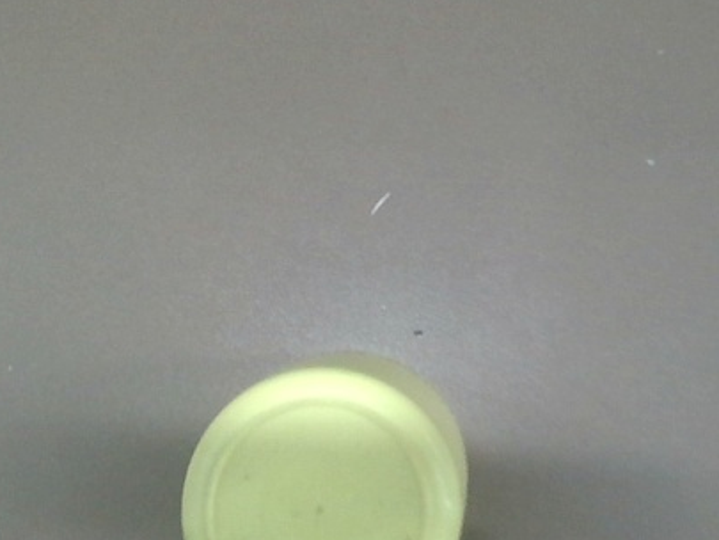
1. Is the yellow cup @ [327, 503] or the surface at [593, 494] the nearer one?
yellow cup @ [327, 503]
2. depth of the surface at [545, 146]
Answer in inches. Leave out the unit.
9.1
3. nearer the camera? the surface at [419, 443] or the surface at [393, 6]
surface at [419, 443]
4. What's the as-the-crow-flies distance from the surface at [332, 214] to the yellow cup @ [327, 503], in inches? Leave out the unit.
4.6
